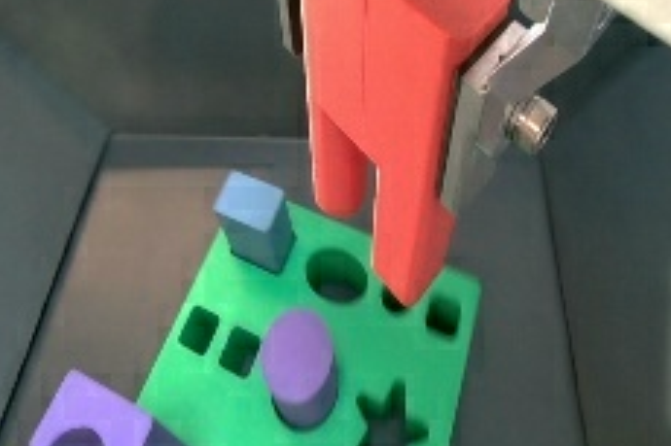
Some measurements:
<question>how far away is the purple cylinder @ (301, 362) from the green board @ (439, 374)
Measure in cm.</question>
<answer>Best guess: 11.0 cm.</answer>
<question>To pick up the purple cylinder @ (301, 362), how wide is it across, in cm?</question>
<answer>Close to 5.1 cm.</answer>
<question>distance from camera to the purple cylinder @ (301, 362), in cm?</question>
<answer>Approximately 30.6 cm.</answer>
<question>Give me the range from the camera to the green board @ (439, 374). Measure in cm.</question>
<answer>It's roughly 34.8 cm from the lens.</answer>
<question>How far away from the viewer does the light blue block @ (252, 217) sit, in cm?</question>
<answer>Maybe 35.8 cm.</answer>
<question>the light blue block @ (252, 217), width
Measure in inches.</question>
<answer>Around 2.7 in, I'd say.</answer>
